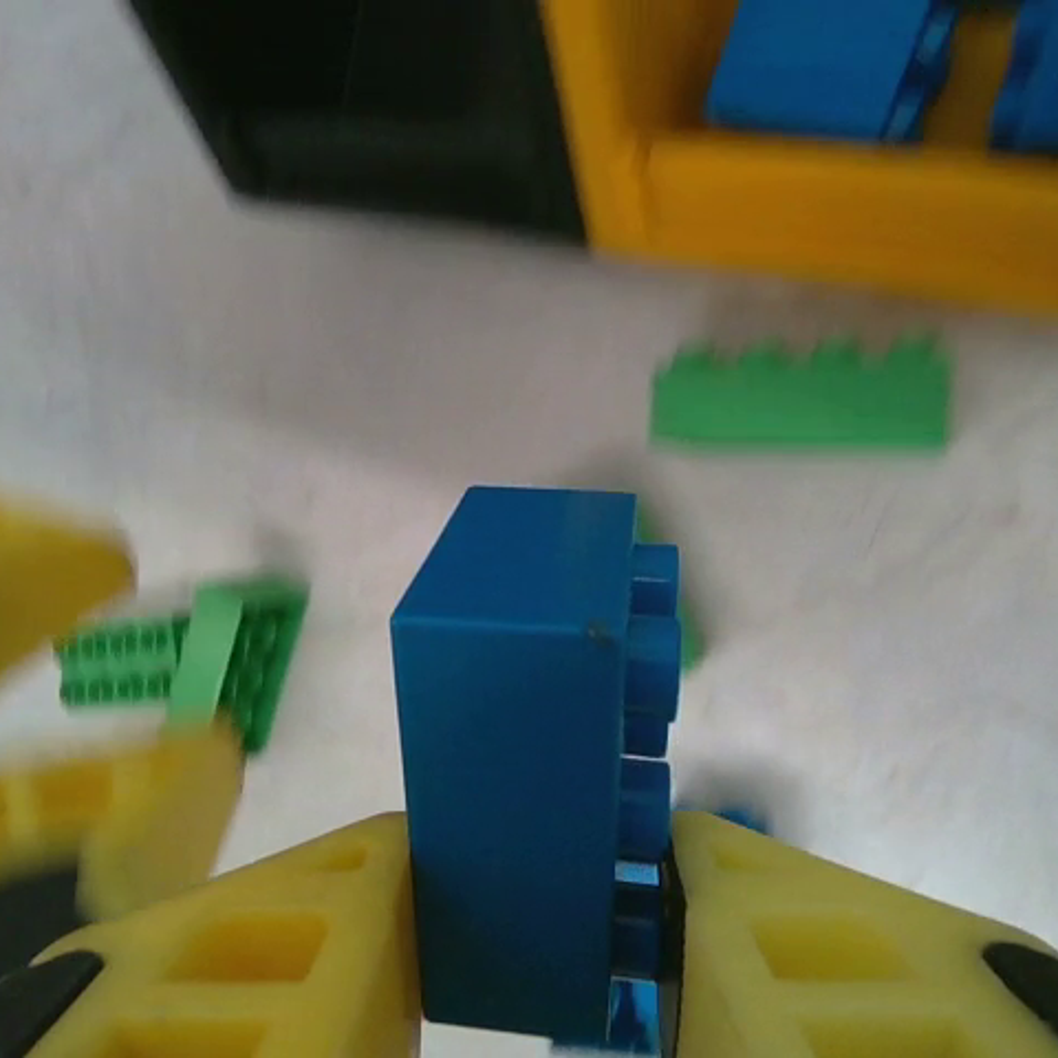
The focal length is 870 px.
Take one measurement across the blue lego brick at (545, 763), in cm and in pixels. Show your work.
True size ≈ 2.5 cm
Edge pixels: (404, 763), (662, 763)
Size in the image = 662 − 404 = 258 px
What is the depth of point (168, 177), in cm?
31.3
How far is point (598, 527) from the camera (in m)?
0.089
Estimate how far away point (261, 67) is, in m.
0.244
